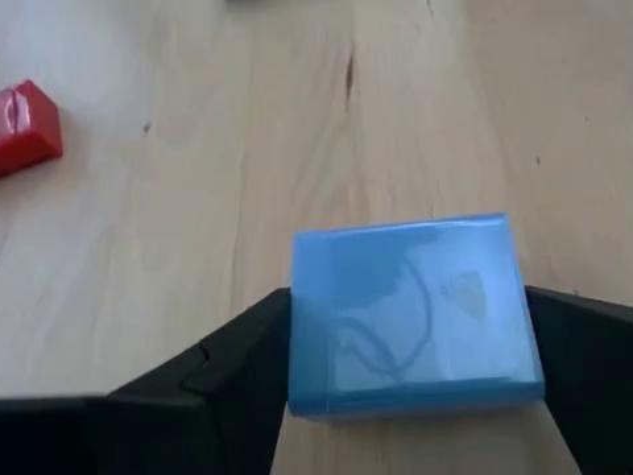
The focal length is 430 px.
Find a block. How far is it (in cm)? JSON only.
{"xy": [414, 343], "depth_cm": 9.4}
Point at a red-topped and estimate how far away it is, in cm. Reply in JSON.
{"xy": [4, 127], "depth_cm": 17.1}
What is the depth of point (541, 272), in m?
0.126
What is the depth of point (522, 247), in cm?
13.1
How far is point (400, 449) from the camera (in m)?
0.110
